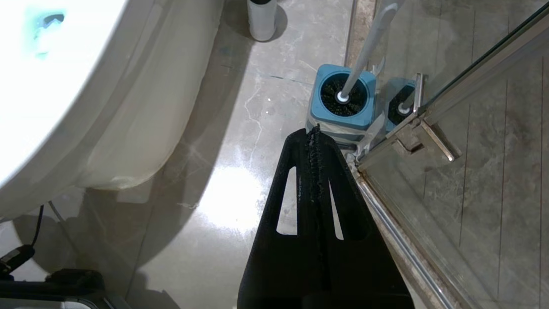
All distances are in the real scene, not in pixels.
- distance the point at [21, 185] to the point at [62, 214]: 44.7 centimeters
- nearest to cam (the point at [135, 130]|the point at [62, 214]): The point at [135, 130]
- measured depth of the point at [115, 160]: 46.3 centimeters
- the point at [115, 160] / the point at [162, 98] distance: 13.3 centimeters
